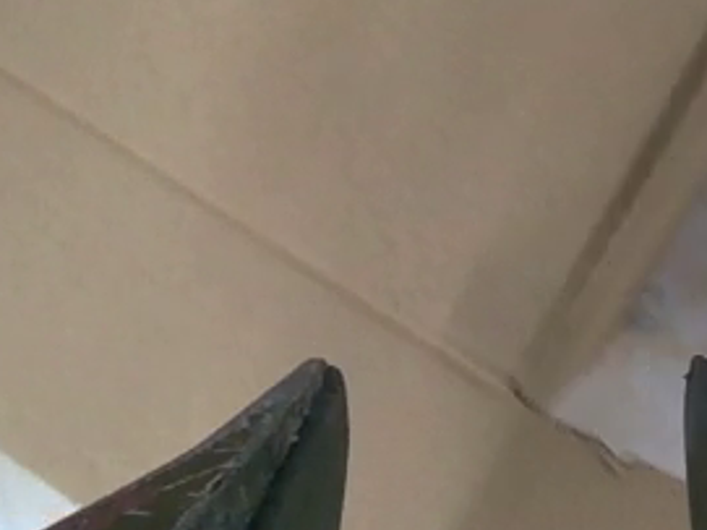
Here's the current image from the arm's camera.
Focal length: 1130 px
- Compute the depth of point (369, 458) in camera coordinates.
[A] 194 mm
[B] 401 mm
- A
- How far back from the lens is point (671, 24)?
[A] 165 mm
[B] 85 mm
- A
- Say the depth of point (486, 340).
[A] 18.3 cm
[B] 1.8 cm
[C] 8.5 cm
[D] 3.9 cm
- A
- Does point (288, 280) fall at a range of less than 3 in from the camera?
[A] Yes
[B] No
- B
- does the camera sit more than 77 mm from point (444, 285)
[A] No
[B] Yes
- B
